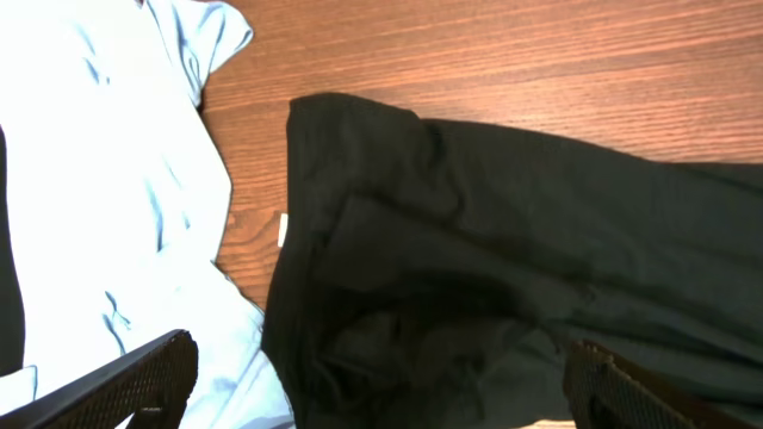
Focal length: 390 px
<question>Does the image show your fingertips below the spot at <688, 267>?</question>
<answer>Yes.</answer>
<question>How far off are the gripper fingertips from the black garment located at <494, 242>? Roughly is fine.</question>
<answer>Right now, the black garment located at <494, 242> is 0.22 metres from the gripper tips.</answer>
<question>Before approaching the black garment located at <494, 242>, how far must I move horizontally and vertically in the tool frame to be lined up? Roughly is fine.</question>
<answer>The sideways and vertical offset from the gripper's axis to the black garment located at <494, 242> is 0.08 metres right and 0.08 metres down.</answer>
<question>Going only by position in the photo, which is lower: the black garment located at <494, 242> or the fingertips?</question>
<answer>The fingertips are lower in the photo.</answer>
